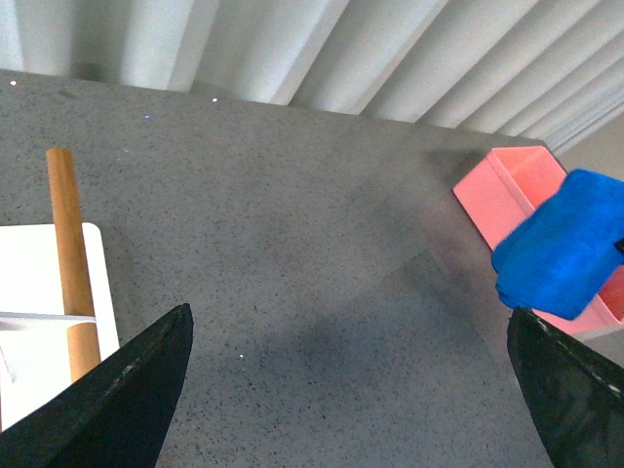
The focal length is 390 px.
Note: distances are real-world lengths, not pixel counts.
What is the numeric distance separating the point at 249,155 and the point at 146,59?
0.521 feet

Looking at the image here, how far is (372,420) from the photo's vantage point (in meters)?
0.394

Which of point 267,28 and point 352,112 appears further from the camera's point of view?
point 352,112

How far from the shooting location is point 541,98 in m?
0.932

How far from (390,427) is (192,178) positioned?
343mm

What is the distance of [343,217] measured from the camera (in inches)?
21.09

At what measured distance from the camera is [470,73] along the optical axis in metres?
0.729

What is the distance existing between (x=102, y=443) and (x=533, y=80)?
3.287 ft

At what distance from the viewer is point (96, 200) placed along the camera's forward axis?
36.9 cm

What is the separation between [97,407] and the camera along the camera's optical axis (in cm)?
6.4

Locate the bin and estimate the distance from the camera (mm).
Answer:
(507, 186), 646 mm

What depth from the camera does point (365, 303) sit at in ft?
1.555

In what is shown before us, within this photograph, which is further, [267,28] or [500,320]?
[500,320]

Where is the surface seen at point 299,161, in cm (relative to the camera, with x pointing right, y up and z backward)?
(-1.7, 11.1, -55.1)

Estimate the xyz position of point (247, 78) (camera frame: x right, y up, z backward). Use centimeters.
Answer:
(-9.2, 23.0, -55.2)

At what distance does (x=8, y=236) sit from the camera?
12.26 inches

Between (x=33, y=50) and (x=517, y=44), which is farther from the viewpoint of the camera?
(x=517, y=44)

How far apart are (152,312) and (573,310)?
396mm
